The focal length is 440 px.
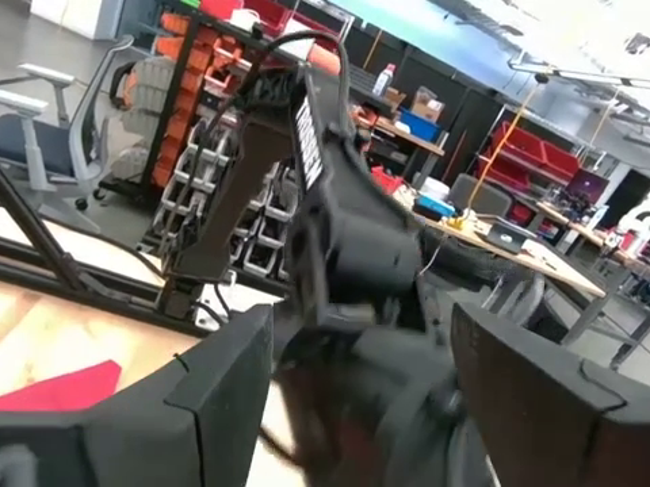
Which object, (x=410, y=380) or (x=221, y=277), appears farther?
(x=221, y=277)

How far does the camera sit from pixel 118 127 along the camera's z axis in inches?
114.30

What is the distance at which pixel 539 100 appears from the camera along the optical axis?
4.957 meters

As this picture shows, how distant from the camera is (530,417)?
2.86 inches

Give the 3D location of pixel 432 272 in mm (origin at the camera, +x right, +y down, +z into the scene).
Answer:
(703, 192, 2879)

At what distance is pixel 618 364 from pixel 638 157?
265.3cm

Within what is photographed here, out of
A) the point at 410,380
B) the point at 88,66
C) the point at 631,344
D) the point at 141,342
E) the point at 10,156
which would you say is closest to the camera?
the point at 410,380

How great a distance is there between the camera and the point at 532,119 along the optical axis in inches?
191.20

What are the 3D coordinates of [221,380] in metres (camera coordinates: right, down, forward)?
(-0.016, 0.021, 0.067)

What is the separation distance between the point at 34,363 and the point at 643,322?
415.2 centimetres

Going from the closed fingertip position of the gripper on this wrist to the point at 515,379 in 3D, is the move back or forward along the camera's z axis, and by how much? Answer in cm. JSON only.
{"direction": "back", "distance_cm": 3.3}

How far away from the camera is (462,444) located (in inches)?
7.04

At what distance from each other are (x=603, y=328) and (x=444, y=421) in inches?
152.75

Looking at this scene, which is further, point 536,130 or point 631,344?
point 536,130

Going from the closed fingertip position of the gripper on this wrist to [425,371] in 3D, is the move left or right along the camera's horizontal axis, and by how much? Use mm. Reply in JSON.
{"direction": "right", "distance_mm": 33}

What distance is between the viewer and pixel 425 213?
2.422 m

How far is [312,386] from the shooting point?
22.5cm

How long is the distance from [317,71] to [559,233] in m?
3.977

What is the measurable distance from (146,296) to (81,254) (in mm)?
143

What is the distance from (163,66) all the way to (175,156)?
47.8cm

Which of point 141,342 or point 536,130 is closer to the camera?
point 141,342

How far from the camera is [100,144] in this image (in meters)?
2.114

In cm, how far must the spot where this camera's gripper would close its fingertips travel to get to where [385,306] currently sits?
14.0

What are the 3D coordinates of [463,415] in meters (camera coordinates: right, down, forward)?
(0.057, 0.071, 0.179)

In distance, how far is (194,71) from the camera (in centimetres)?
224.6

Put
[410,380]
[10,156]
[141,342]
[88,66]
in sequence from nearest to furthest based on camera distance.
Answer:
[410,380] < [141,342] < [10,156] < [88,66]

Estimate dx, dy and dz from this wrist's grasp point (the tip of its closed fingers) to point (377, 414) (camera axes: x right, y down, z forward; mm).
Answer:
(12, 51, 70)
